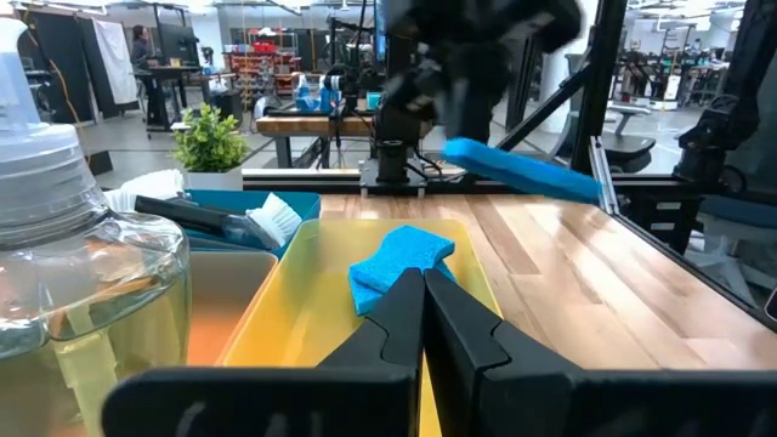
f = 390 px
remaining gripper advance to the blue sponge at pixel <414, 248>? Approximately 0.314 metres.
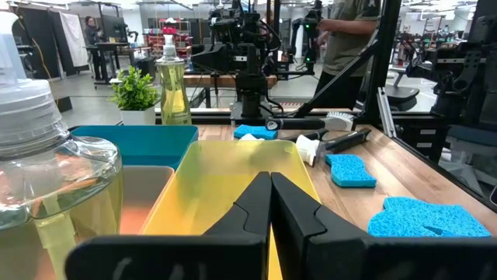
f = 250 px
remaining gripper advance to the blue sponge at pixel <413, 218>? Approximately 0.199 metres.
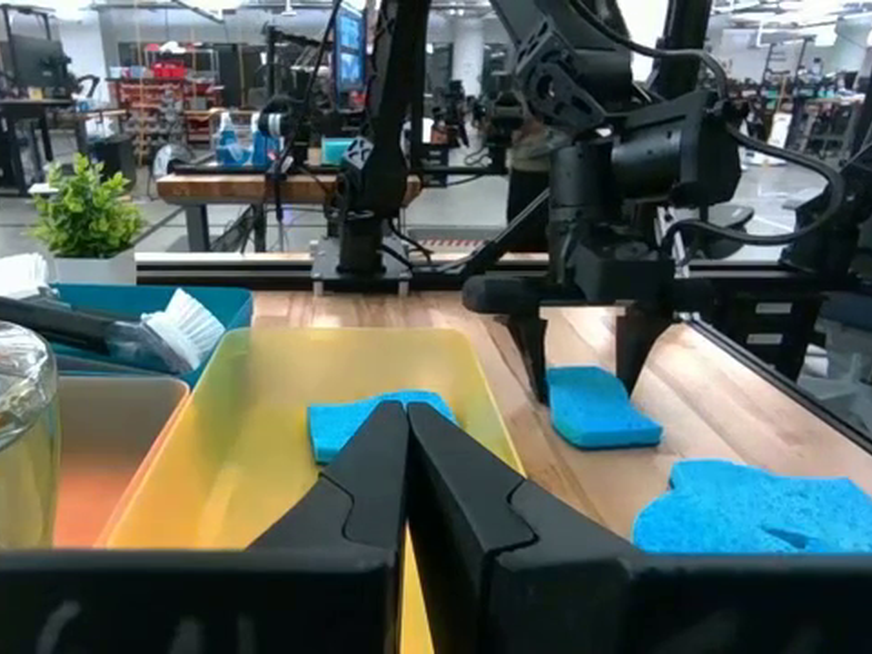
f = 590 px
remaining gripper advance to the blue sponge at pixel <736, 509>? Approximately 0.200 metres.
